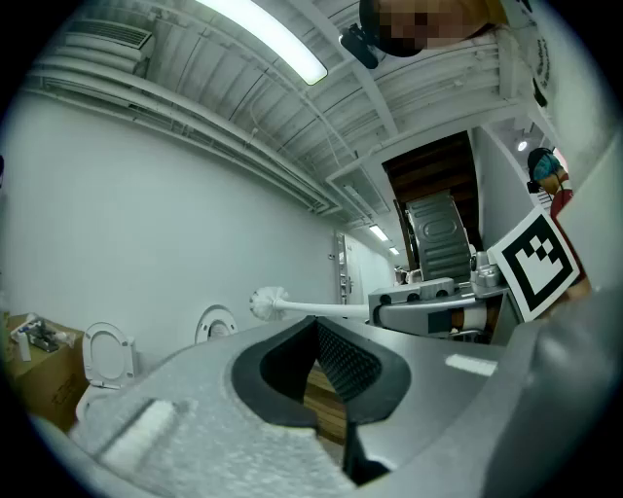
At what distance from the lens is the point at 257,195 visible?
1712 mm

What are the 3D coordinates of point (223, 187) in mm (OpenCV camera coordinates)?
(-968, -635, 1375)

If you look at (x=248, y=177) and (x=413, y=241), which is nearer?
(x=248, y=177)

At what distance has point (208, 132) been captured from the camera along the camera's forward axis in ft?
3.337

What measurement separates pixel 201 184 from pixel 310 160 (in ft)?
4.618

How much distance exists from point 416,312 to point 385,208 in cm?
298.6

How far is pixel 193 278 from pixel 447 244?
226.6 centimetres

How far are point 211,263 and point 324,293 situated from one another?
170.3cm

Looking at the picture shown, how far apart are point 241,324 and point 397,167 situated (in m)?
2.630

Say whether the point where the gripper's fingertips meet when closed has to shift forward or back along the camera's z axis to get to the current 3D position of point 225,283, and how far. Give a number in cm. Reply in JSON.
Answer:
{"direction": "forward", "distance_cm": 110.3}

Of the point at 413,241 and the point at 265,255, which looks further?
the point at 413,241

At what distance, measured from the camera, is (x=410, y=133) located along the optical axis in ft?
3.943

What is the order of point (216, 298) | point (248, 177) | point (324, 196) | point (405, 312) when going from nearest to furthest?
point (405, 312), point (216, 298), point (248, 177), point (324, 196)

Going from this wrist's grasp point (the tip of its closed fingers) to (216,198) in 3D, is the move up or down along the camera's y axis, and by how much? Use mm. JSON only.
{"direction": "up", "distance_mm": 535}

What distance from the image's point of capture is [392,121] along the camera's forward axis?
1.169 metres

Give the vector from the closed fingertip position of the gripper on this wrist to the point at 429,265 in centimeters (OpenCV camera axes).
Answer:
(109.6, 12.7, 106.5)

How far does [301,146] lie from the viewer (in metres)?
1.677

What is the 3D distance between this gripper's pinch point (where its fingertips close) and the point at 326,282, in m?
2.380

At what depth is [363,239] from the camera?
390.7 centimetres

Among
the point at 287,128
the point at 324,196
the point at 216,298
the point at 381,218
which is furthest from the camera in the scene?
the point at 381,218

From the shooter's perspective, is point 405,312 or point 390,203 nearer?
point 405,312

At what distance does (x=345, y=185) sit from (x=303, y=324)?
220.5 centimetres

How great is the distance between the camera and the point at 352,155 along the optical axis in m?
1.578

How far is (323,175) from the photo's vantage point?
2.152 meters

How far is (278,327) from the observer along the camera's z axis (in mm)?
89

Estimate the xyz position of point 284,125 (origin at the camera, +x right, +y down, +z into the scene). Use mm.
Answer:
(-332, -1398, 1408)

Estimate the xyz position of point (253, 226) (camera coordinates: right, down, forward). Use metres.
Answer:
(-0.675, -0.226, 1.582)
